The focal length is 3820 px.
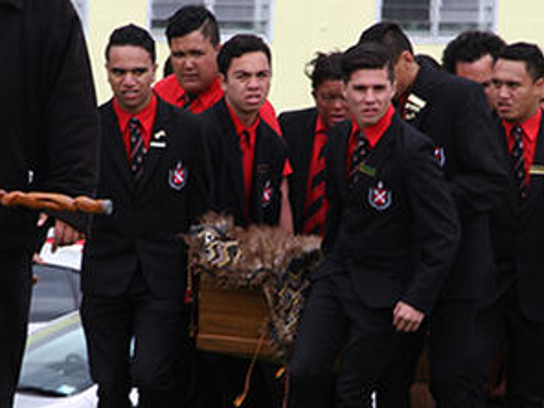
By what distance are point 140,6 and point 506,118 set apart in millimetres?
21369

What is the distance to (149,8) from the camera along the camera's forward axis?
132ft

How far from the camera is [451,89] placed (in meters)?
18.3

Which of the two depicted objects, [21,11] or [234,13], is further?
[234,13]

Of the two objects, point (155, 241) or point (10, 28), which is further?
point (155, 241)

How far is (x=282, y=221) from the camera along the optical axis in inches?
746

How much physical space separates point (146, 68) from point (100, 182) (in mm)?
616

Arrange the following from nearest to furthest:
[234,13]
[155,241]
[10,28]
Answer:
[10,28], [155,241], [234,13]

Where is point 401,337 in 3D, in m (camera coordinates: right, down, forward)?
(0.61, 0.62, 17.91)

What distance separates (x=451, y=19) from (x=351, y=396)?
76.4 ft

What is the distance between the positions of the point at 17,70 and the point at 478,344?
411cm

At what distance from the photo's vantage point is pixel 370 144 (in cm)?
1751

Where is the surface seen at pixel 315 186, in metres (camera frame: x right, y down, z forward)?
(0.22, -0.09, 19.09)

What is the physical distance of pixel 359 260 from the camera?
17.4 metres

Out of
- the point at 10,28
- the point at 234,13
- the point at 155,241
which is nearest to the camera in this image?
the point at 10,28

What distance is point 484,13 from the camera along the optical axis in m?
40.4

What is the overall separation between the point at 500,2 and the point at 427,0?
81 centimetres

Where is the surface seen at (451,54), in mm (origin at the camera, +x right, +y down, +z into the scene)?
(951, -795, 20336)

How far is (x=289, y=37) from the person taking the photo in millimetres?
40020

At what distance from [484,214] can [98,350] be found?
6.54 ft

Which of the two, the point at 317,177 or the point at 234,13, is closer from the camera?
the point at 317,177

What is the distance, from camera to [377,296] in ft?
56.5

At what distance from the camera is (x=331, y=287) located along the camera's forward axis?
57.4 feet
